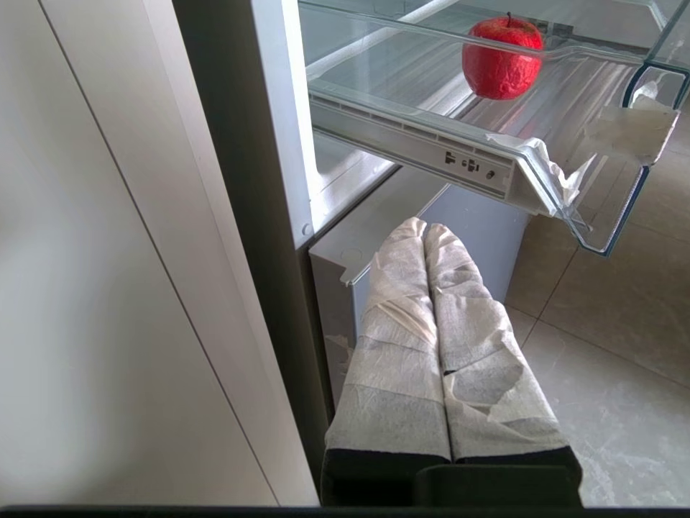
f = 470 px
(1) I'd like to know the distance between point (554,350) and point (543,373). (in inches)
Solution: 3.5 inches
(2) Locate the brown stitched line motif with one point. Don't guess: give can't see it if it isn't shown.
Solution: can't see it
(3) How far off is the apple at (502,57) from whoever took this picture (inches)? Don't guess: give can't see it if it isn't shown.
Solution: 17.2 inches
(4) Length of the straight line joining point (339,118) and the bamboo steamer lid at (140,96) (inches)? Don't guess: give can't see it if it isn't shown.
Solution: can't see it
